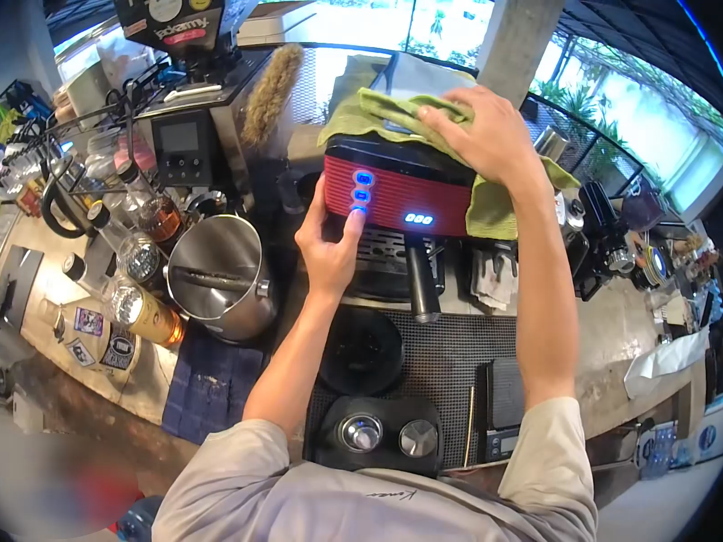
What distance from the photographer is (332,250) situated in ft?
1.052

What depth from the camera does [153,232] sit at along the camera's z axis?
0.337m

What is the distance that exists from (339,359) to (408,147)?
350 mm

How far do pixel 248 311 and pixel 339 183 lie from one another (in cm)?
22.0

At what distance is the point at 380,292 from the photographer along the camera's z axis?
20.36 inches

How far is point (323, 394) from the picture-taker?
419mm

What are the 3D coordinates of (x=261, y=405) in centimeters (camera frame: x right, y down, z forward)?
(-13.4, 18.5, 33.1)

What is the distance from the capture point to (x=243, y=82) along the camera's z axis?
0.921 feet

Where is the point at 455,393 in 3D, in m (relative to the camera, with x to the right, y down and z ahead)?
(0.172, 0.221, 0.446)

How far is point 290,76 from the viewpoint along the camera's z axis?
9.12 inches

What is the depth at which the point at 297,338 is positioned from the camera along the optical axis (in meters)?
0.342

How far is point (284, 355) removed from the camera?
0.342 metres

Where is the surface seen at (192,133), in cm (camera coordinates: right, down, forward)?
(-21.1, -17.5, 27.3)

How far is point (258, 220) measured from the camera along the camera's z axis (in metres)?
0.485

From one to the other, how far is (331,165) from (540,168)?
0.687ft
